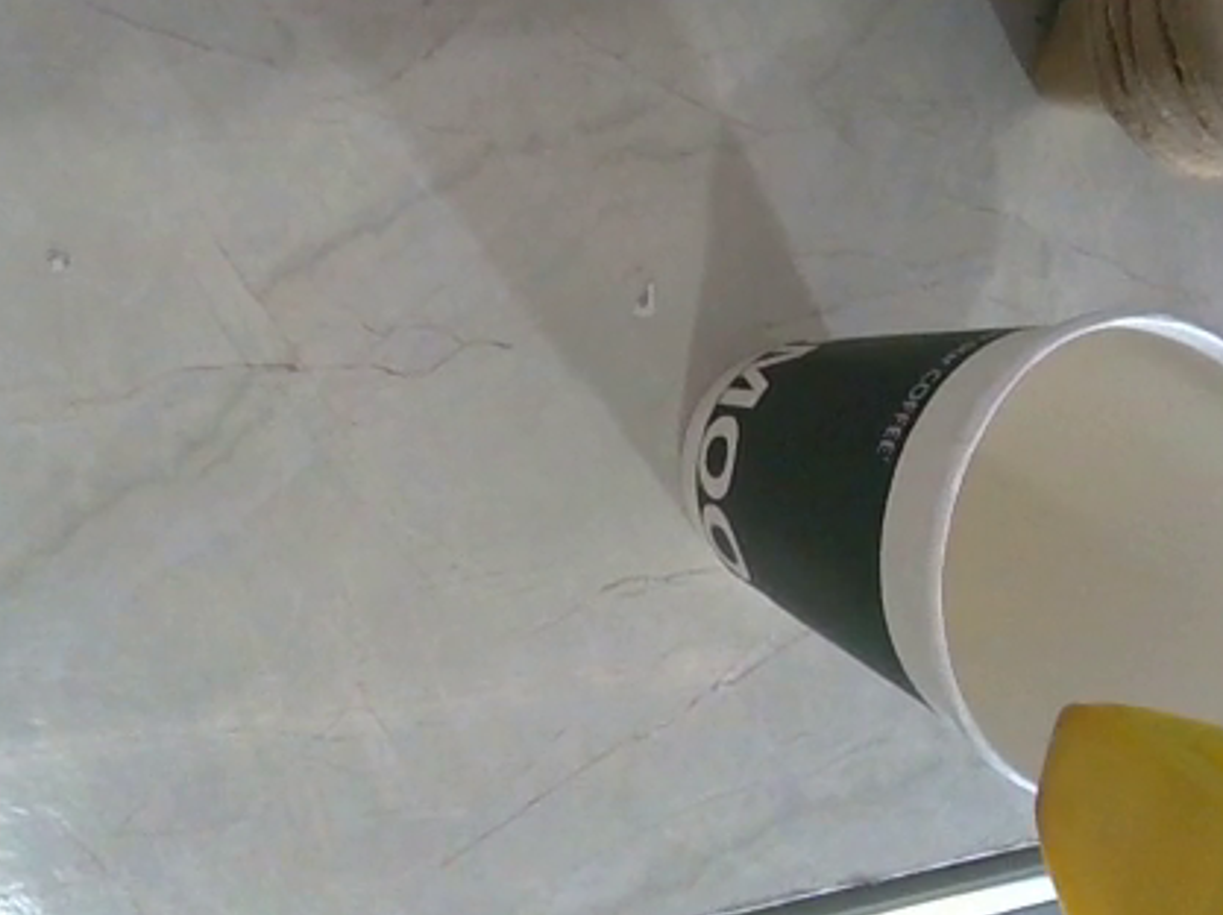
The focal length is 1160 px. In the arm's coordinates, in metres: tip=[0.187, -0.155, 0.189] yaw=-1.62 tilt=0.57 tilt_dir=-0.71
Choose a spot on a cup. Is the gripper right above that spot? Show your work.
Cup: pixel (1039, 520)
Going straight down, the gripper lands at: (216, 489)
Error right in the picture ≈ 0.165 m
Error up in the picture ≈ -0.009 m
Picture right, in the arm's axes = (cos(yaw), sin(yaw)) = (cos(-1.62), sin(-1.62)) = (-0.049, -0.999)
Picture up, in the arm's axes = (-sin(yaw), cos(yaw)) = (0.999, -0.049)
Move = error right * picture right + error up * picture up = 0.165 * (-0.049, -0.999) + (-0.009) * (0.999, -0.049) = (-0.017, -0.164) m
Target = tip + move = (0.187, -0.155) + (-0.017, -0.164) = (0.170, -0.319) m
Distance to move = sqrt((-0.017)^2 + (-0.164)^2) = 0.165 m
Lined up (within 0.02 m)? 0.165 >= 0.02, so no
